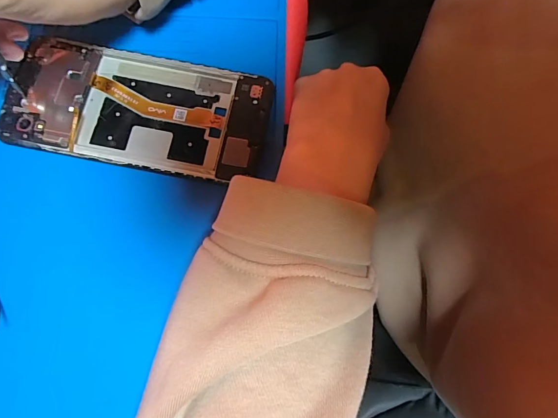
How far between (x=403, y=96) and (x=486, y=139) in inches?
3.10

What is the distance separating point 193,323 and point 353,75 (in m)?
0.18

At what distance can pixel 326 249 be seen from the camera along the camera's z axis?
0.16m

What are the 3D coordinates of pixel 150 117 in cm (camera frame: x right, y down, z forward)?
(-7.6, -5.4, 21.5)

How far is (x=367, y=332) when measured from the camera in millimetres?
175

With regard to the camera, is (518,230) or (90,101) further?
(518,230)

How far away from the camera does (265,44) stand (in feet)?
0.77

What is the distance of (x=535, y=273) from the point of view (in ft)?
0.85

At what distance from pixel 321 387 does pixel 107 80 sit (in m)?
0.20

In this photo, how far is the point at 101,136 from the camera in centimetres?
21.0

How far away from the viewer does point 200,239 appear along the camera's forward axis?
207 mm

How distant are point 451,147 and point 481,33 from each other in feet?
0.30

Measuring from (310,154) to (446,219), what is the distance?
0.701 feet

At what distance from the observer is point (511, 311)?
0.26 m

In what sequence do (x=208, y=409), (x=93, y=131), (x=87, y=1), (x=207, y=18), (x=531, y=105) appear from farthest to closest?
(x=531, y=105), (x=207, y=18), (x=93, y=131), (x=87, y=1), (x=208, y=409)

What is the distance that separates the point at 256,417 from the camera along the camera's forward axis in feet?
0.45

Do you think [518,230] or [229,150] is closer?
[229,150]

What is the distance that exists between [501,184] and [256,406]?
0.870ft

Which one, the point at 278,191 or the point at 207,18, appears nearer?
the point at 278,191

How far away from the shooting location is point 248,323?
0.458ft

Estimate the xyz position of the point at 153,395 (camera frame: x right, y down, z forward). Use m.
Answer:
(-0.051, 0.075, 0.148)

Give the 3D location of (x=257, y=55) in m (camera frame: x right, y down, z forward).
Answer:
(-0.014, -0.097, 0.231)

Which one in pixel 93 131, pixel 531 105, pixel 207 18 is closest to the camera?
pixel 93 131
